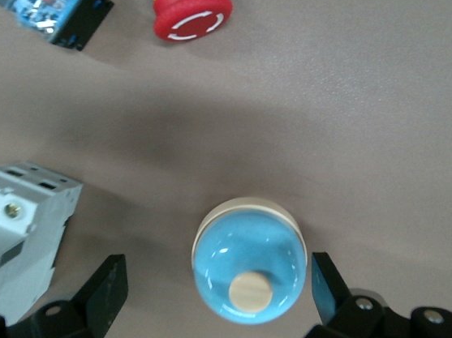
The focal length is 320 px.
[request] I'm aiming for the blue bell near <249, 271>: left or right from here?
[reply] right
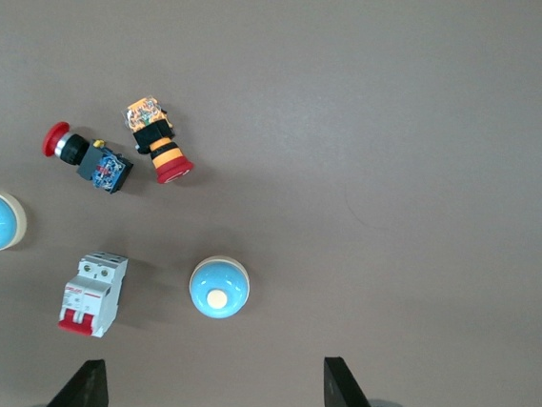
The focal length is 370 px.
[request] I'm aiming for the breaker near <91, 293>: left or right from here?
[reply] left
